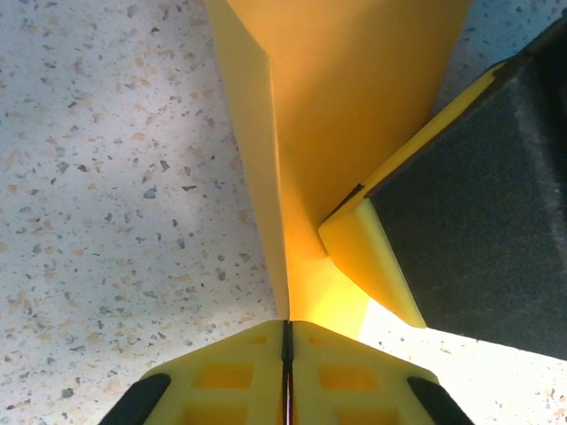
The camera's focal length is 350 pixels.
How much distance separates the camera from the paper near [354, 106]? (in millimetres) about 114 mm
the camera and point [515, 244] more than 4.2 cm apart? yes
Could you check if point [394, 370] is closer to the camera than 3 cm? no
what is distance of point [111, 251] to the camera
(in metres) about 0.109 m
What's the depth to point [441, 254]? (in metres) about 0.072 m
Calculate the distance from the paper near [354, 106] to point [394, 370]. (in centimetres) about 8.1 cm
